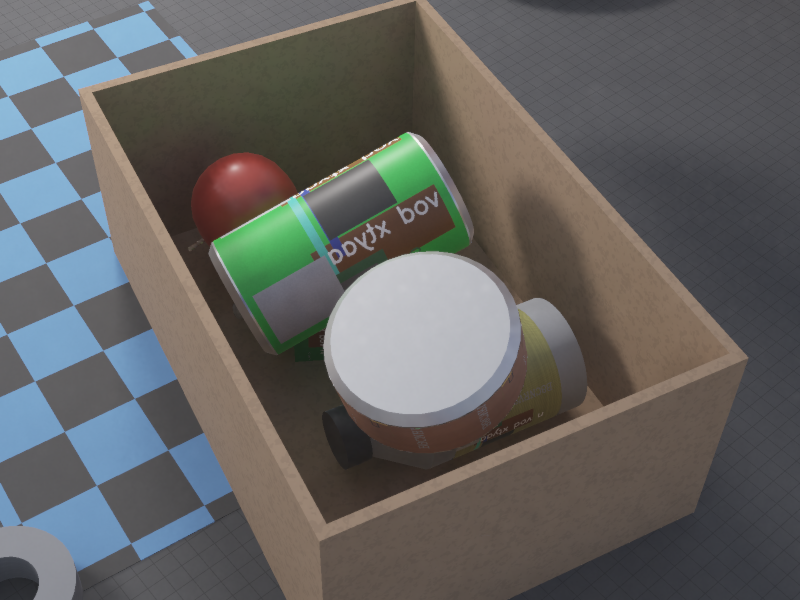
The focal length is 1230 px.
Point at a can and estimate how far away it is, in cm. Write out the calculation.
Location: (338, 239)
Edge pixels: (235, 304), (452, 180)
Span in the image = √((452 - 235)² + (304 - 180)²) = 250 px
Actual span ≈ 12.1 cm
Distance from the camera = focal length · actual span / span in the image = 1230 · 12.1 / 250 = 59.5 cm
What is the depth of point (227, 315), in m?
0.69
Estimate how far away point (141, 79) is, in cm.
64.5
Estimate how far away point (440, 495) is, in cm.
47.9
